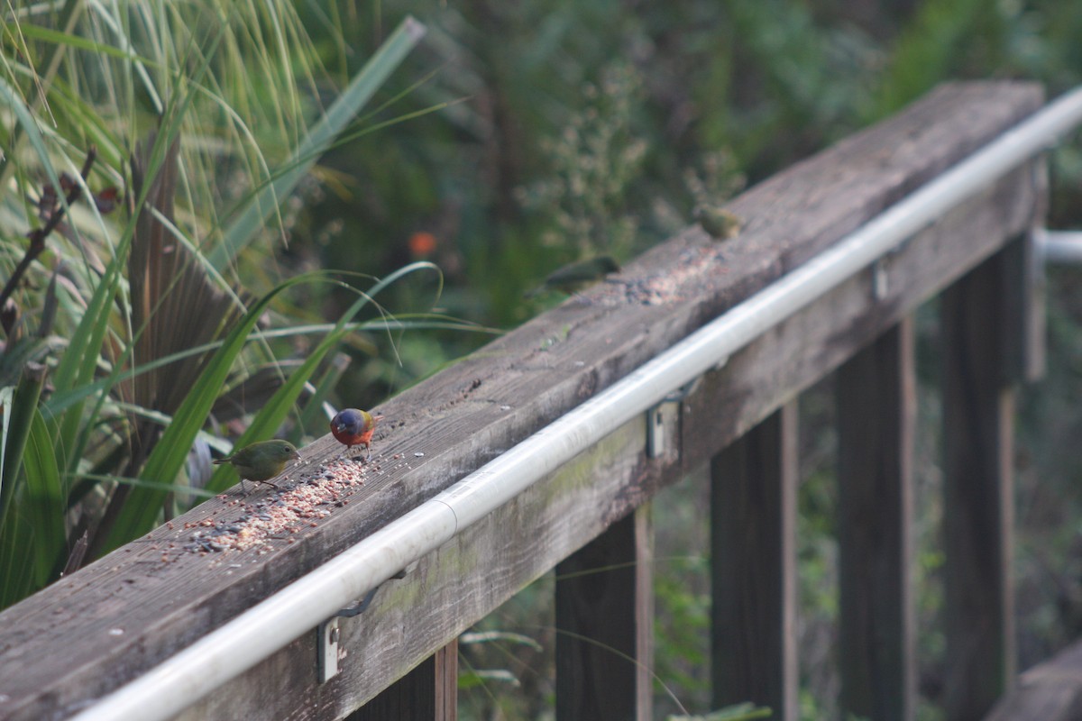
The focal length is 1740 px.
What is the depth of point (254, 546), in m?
1.876
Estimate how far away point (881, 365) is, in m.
3.140
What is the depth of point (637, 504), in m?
2.402
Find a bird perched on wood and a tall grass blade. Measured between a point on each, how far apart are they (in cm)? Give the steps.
Bird perched on wood: pixel (578, 275), depth ≈ 273.5 cm
Tall grass blade: pixel (318, 141), depth ≈ 260.8 cm
Offset across the image ≈ 43.9 cm
Depth offset = 273.5 - 260.8 = 12.7 cm
Total distance = √(offset across the image² + depth offset²) = √(43.9² + 12.7²) = 45.7 cm
